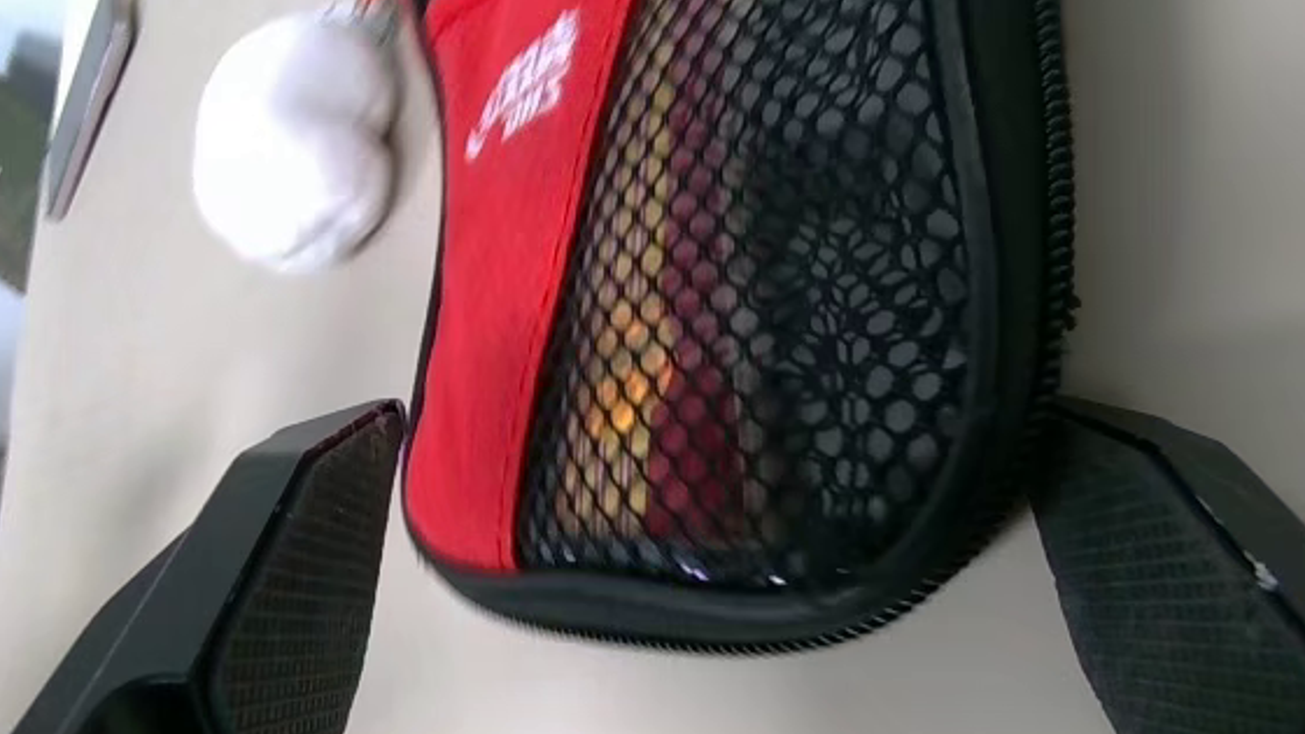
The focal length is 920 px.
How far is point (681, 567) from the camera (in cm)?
10.0
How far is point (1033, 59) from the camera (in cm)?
8.8
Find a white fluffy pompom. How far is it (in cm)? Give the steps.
Position in the image: (299, 99)
Endpoints: (286, 271), (301, 15)
Size in the image = √((301 − 286)² + (271 − 15)²) = 256 px
Physical size ≈ 7.1 cm
Distance = focal length × physical size ÷ size in the image = 920 × 7.1 ÷ 256 = 25.5 cm
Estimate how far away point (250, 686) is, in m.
0.065
